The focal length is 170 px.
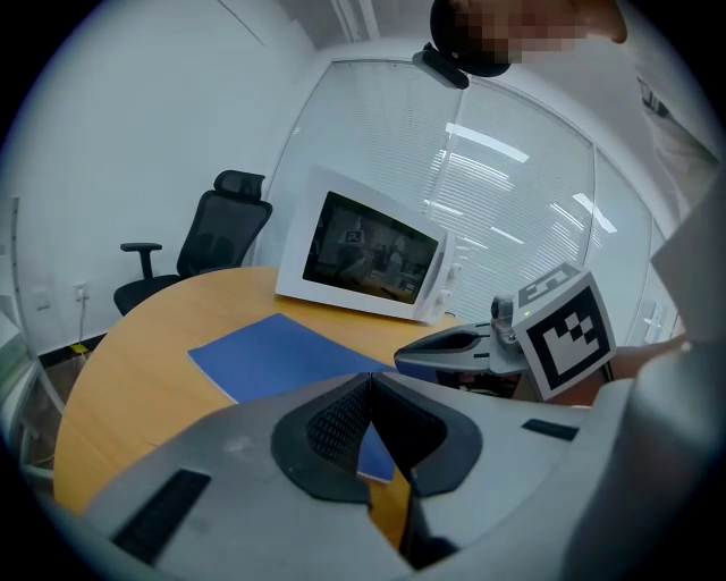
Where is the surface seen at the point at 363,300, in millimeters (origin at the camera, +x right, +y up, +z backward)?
(-2, -21, -366)

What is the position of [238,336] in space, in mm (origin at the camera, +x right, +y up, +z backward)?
(-152, -56, -177)

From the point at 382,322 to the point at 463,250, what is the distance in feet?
0.930

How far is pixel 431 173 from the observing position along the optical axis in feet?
2.682

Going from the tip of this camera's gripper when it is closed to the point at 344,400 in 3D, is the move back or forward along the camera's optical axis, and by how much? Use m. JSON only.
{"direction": "back", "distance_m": 0.034}

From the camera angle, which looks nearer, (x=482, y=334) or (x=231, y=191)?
(x=482, y=334)

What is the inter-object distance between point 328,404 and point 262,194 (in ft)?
4.693

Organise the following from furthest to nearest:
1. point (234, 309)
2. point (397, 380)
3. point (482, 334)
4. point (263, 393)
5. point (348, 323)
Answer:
point (348, 323) > point (234, 309) > point (482, 334) > point (263, 393) > point (397, 380)

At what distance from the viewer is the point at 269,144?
3.091ft

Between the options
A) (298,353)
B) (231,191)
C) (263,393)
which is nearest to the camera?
(263,393)

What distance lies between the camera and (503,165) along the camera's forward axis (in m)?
0.700

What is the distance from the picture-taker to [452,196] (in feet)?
2.670

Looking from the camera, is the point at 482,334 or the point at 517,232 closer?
the point at 482,334

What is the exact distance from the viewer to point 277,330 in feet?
0.720

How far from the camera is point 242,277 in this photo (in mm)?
351

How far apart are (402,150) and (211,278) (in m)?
1.106

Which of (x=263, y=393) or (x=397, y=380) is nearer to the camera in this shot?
(x=397, y=380)

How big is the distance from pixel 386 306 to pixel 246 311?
0.922 feet

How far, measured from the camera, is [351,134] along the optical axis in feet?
2.881

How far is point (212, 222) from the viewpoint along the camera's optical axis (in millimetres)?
796

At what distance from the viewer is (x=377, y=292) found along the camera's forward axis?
1.219ft

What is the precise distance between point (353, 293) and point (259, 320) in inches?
7.32

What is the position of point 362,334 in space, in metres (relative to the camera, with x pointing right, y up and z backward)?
(-0.004, -0.080, -0.306)

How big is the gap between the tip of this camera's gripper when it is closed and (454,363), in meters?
0.077

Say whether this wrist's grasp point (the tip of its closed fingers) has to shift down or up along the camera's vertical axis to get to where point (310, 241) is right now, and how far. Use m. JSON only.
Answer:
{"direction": "up", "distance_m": 0.140}

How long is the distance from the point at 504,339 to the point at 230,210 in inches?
50.35

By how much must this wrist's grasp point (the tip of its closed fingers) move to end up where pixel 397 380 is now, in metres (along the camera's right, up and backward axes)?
(0.012, -0.001, 0.014)
